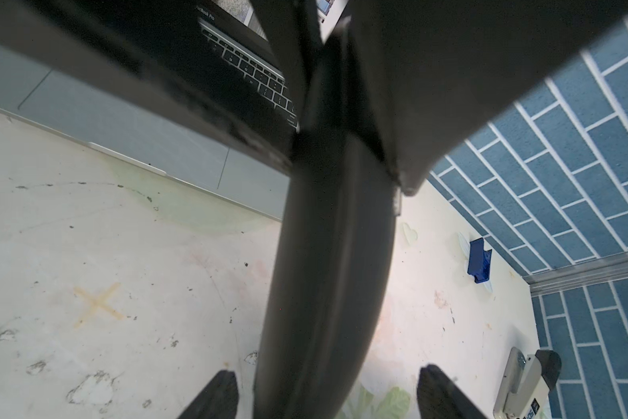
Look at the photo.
The left-right offset of the laptop with respect to the end effector is 11.9 cm left.
Moving straight along its axis, the tool tip reaches the level of the laptop after 35.3 cm.
In the gripper's camera frame, the direction toward the laptop is up.
